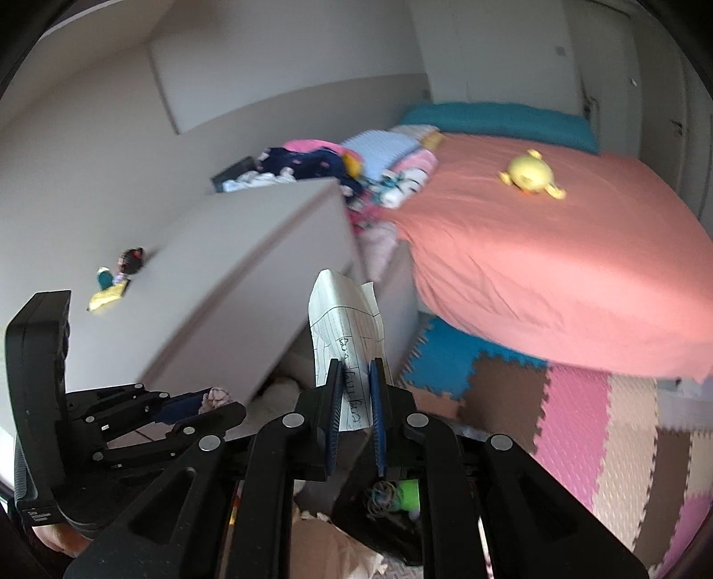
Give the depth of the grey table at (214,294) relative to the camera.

Around 0.297 m

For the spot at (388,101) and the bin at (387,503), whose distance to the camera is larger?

The spot at (388,101)

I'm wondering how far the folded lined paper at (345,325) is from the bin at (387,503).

Around 0.707 m

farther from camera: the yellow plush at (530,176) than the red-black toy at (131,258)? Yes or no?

Yes

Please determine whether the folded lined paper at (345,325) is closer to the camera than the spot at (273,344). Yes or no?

Yes

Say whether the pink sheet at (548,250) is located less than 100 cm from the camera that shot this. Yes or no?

Yes

